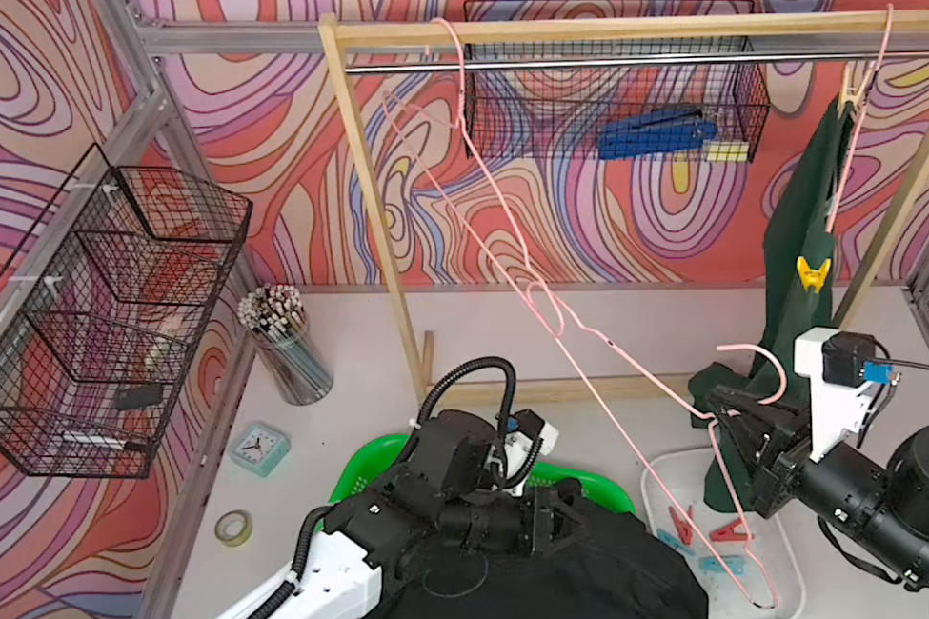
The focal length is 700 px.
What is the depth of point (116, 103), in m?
0.892
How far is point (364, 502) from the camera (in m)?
0.588
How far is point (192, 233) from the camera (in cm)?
102.1
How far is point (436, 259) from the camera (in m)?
1.219
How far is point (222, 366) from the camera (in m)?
1.172
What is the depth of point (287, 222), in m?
1.159
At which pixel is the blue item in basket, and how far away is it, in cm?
(639, 136), 83.6 cm
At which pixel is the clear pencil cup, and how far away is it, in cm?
(278, 320), 94.2 cm
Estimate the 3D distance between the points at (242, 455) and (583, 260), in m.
0.632
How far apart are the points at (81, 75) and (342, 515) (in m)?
0.655
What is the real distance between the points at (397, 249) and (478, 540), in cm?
68.6
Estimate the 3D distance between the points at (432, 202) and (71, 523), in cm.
66.2
